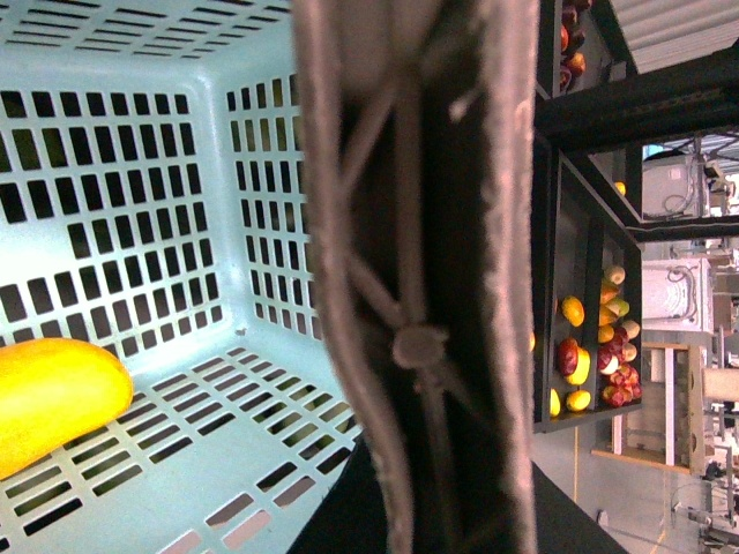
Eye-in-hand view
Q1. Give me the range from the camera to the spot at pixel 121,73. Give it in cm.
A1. 27.1 cm, roughly.

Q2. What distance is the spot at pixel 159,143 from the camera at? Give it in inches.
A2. 11.7 in from the camera.

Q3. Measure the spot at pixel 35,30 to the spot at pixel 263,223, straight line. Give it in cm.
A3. It comes to 15.6 cm.

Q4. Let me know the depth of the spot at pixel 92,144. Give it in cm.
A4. Roughly 26.9 cm from the viewpoint.

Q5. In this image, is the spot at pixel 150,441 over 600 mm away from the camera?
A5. No

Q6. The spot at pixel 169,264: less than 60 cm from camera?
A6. Yes

